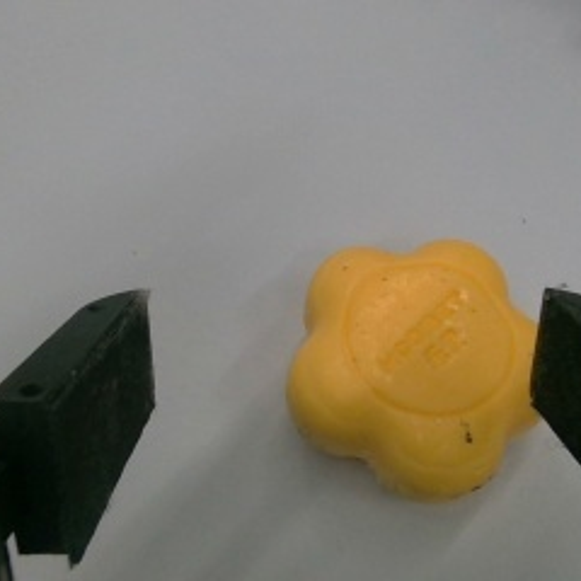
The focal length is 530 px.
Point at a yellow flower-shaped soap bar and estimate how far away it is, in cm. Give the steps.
Pixel: (410, 364)
Endpoints: (408, 494), (415, 250)
Size in pixels = √((415 - 408)² + (494 - 250)²) = 244 px
Real size ≈ 5.6 cm
Distance = focal length × real size / size in pixels = 530 × 5.6 / 244 = 12.2 cm
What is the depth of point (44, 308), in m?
0.161
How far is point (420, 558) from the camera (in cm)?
12.7
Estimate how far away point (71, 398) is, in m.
0.067
